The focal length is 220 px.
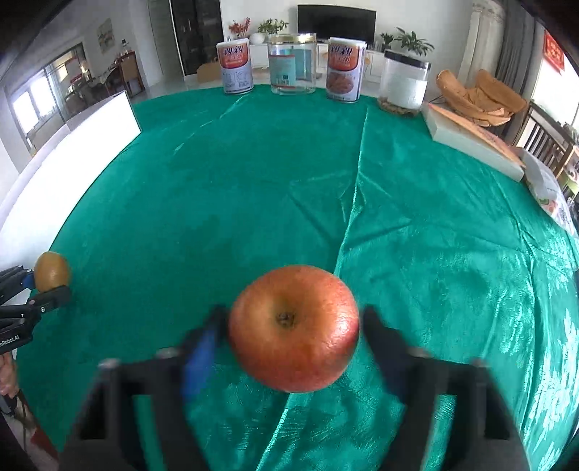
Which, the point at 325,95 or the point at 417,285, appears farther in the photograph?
the point at 325,95

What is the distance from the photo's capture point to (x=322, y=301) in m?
0.09

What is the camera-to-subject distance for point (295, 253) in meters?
0.16

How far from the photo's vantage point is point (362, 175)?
209 mm

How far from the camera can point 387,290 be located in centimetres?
14.6

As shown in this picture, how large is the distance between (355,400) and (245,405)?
6.6 cm

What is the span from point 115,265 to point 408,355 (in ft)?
0.76

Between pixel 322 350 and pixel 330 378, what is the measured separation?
0.02 metres

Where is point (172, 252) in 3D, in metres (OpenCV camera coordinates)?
(-0.100, 0.003, 0.167)

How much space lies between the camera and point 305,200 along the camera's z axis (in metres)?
0.19

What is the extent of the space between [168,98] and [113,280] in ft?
1.67

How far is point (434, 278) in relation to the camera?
14.9 cm

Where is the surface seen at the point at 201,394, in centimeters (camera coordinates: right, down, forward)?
(-5.8, 9.2, 11.1)

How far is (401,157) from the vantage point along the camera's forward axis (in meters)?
0.23

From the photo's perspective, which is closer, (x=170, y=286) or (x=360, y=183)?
(x=170, y=286)

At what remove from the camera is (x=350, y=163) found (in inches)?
8.65

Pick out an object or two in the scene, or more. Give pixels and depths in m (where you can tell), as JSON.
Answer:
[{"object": "red apple", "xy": [294, 328], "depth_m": 0.089}, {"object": "flat white box", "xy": [474, 141]}, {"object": "pear", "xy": [53, 272]}]
